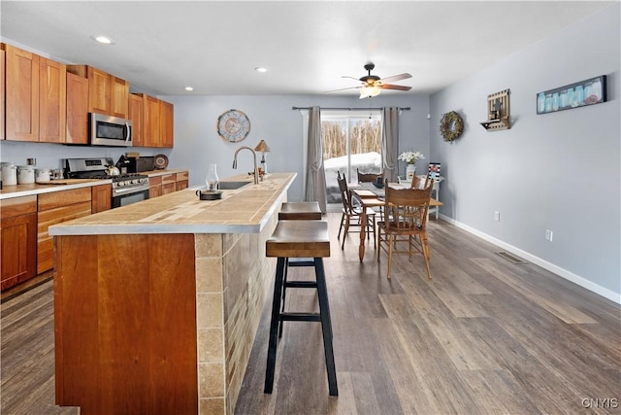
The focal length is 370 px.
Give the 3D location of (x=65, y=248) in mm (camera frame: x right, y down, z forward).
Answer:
(-993, 165, 1497)

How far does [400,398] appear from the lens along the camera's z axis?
5.81ft

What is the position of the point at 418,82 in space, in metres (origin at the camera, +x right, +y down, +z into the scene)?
(1.79, -2.07, 6.12)

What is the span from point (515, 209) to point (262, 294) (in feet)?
11.0

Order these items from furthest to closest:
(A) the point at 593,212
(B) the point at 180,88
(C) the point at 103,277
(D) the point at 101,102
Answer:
(B) the point at 180,88, (D) the point at 101,102, (A) the point at 593,212, (C) the point at 103,277

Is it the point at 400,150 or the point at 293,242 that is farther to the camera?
the point at 400,150

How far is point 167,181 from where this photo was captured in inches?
247

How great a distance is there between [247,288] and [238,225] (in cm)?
83

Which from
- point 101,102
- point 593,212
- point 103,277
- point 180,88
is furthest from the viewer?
point 180,88

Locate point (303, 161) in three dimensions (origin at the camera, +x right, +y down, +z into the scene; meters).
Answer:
(-0.15, -0.92, 7.47)

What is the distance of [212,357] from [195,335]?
113 millimetres

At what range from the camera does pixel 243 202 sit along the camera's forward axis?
2078 mm

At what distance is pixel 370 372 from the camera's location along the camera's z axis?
1.99m

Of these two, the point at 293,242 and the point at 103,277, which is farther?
the point at 293,242

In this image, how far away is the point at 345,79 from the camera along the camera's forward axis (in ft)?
18.8

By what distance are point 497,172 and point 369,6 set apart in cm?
300

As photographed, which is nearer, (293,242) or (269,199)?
(293,242)

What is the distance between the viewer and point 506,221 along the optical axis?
4.68 metres

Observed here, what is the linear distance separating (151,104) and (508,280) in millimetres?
5858

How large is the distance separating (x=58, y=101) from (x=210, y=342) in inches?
148

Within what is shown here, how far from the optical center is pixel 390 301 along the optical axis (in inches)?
117

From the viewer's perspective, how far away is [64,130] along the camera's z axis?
13.5 ft

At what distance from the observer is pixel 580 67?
11.0ft
